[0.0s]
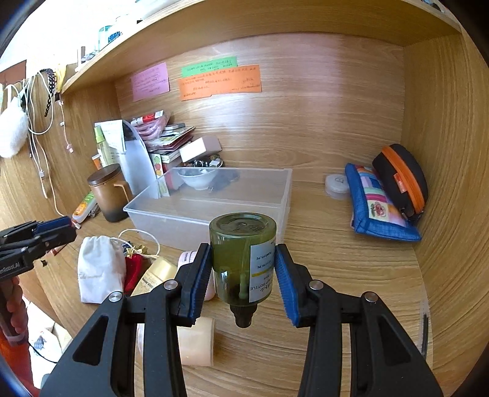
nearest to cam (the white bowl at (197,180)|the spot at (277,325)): The spot at (277,325)
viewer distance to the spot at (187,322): 6.2 cm
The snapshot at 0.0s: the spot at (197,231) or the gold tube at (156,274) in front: The gold tube at (156,274)
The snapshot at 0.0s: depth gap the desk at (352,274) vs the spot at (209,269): 11.3 cm
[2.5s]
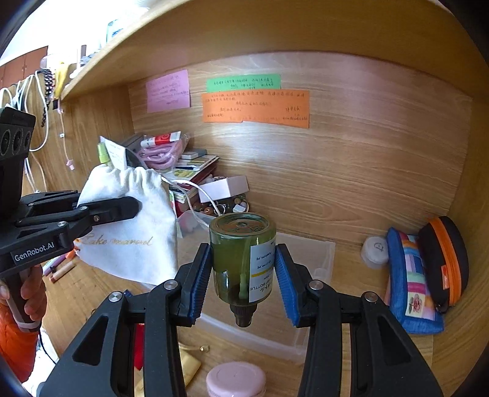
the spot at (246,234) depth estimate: 10.2 cm
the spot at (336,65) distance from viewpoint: 19.9 cm
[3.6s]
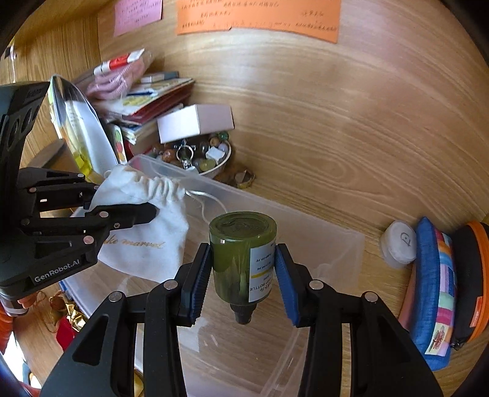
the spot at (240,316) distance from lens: 11.5 cm
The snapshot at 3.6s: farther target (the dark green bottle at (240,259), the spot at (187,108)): The spot at (187,108)
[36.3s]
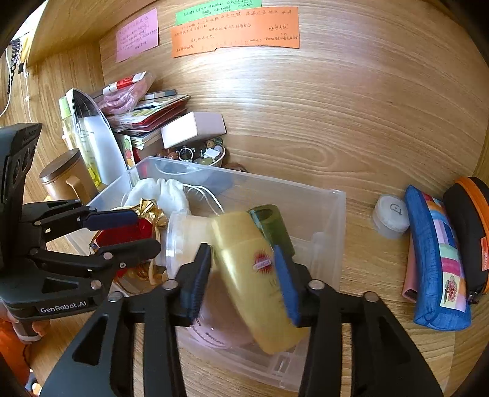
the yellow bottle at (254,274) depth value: 11.3 cm
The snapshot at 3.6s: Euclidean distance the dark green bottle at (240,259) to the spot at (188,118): 15.9 cm
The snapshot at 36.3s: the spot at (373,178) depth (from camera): 22.6 cm
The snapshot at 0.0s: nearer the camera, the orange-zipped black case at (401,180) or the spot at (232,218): The spot at (232,218)
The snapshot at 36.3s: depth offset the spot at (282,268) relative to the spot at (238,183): -10.1 cm
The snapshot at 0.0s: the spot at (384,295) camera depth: 17.4 cm
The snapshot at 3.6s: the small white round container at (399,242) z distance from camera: 18.0 cm
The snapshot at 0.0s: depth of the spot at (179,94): 40.4 cm
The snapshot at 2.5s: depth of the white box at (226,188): 32.5 cm
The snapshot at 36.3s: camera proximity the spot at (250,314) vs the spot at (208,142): The spot at (250,314)
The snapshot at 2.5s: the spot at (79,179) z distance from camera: 34.0 cm
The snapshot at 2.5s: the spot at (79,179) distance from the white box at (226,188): 37.7 cm
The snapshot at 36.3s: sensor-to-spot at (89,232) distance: 23.1 cm
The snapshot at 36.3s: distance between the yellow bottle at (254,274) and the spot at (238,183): 10.9 cm
